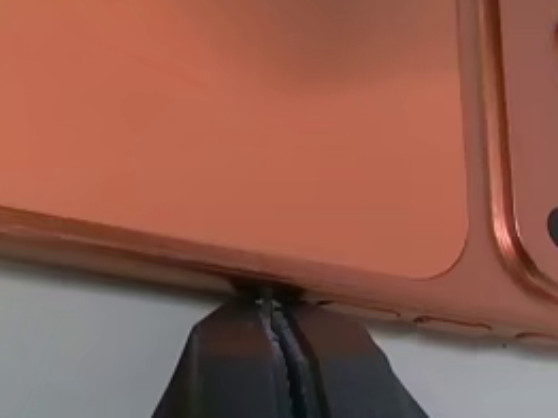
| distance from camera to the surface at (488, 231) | 0.109m |
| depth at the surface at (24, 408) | 0.092m |
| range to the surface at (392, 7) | 0.115m |
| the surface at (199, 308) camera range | 0.098m |
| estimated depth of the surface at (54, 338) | 0.094m |
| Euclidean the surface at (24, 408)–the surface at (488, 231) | 0.061m |
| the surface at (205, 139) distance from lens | 0.096m |
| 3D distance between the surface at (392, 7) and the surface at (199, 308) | 0.048m |
